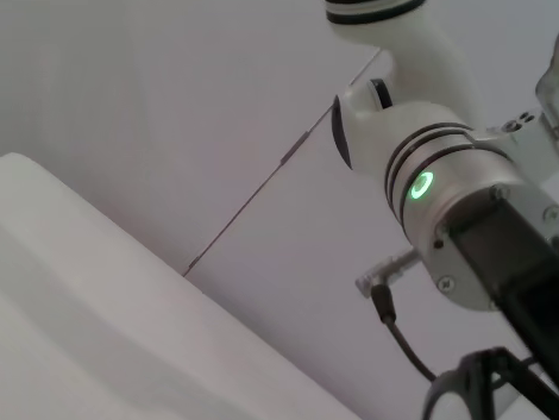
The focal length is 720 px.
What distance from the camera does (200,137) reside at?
72.7 cm

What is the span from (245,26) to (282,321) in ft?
1.02

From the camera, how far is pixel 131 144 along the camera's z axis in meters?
0.73

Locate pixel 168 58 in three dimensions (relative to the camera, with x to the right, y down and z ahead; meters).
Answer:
(-0.109, -0.148, 0.706)

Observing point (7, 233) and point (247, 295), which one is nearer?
point (7, 233)

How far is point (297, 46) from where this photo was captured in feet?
2.30

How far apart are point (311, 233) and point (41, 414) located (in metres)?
0.38

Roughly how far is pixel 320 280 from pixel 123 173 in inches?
9.24

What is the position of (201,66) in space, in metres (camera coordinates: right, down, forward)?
(-0.077, -0.142, 0.708)

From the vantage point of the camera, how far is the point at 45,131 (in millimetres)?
725

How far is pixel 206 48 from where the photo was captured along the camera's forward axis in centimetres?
70.3

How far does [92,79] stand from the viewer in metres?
0.71

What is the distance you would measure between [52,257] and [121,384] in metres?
0.13

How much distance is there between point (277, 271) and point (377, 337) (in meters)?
0.13

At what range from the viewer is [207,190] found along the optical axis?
0.74m

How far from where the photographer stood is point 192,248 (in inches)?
29.82

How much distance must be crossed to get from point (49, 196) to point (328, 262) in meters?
0.29

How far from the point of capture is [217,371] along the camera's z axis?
2.075 ft

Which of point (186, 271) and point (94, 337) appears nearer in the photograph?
point (94, 337)

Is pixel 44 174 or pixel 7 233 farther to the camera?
pixel 44 174

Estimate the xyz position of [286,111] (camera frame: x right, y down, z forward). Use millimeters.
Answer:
(7, -99, 719)
